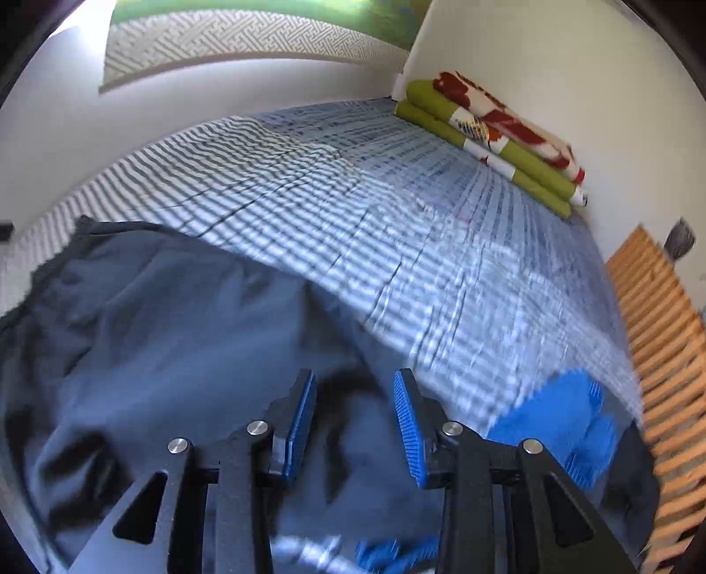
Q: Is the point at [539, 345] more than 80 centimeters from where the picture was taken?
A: no
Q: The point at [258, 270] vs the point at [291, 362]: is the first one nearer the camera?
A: no
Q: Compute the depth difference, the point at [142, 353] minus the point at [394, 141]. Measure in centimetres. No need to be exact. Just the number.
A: -53
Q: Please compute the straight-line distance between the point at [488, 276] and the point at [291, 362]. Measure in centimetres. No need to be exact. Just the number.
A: 34
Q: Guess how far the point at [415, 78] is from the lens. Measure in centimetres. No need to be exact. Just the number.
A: 112
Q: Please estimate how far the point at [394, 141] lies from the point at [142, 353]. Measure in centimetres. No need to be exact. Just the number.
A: 81
